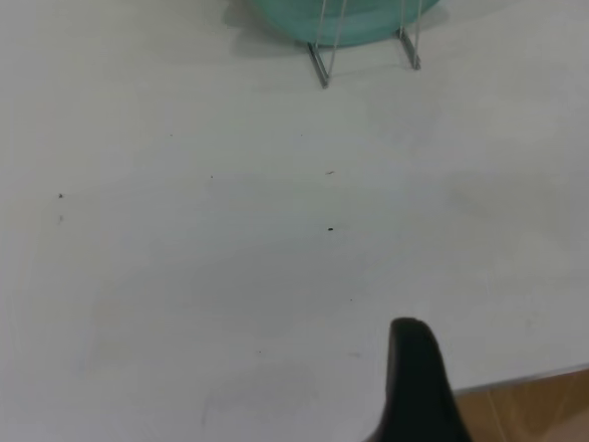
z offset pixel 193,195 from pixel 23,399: 2.7 in
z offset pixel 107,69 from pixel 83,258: 3.3 in
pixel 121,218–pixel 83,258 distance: 1.6 in
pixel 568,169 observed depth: 19.4 in
